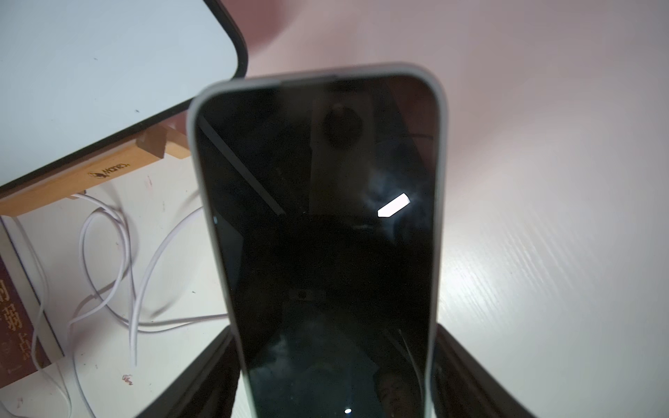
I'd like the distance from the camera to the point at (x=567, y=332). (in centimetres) Looks like 16.1 cm.
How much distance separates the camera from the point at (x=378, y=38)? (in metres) The depth is 0.169 m.
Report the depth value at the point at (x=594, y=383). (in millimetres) The camera is 161 mm from the point at (x=594, y=383).
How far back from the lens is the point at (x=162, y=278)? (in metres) Its depth is about 0.247 m.
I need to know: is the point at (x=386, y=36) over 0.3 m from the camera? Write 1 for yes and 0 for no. 0
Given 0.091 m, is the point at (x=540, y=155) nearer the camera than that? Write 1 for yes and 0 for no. 0
